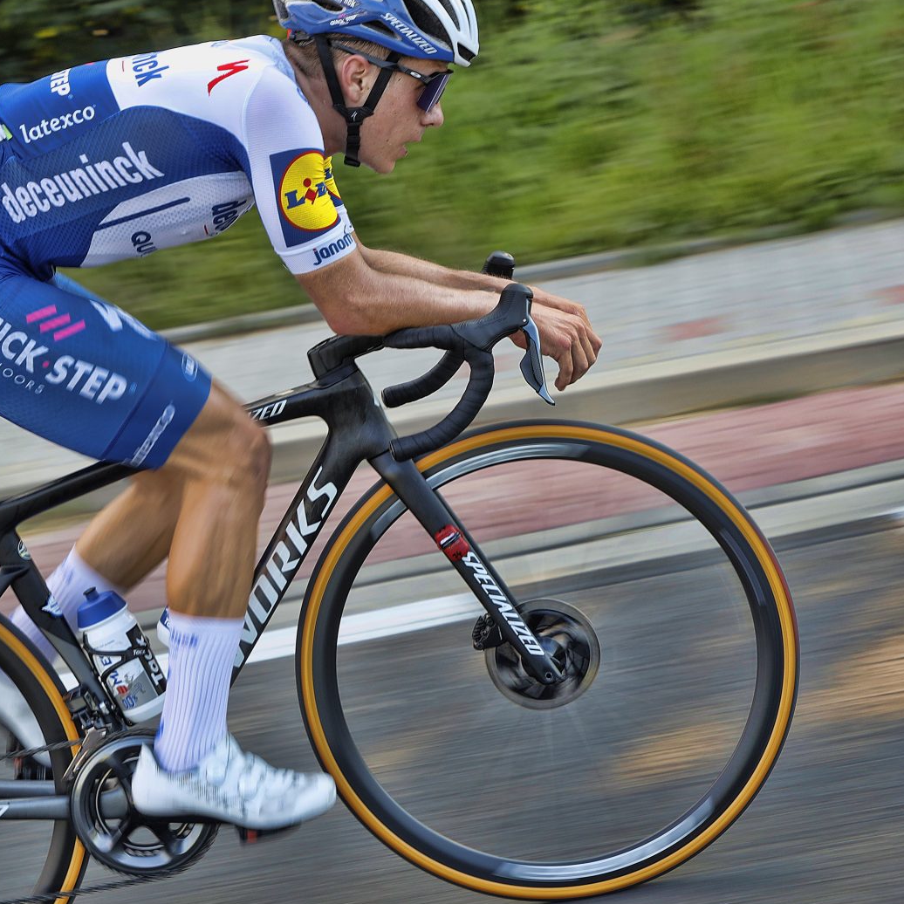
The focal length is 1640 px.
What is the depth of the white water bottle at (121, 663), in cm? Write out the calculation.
Opposite edges: (87, 593), (155, 716)
Real size ≈ 27.4 cm
Size in the image = √((155 − 87)² + (716 − 593)²) = 141 px
Distance from the camera = focal length × real size / size in the image = 1640 × 27.4 / 141 = 318.7 cm
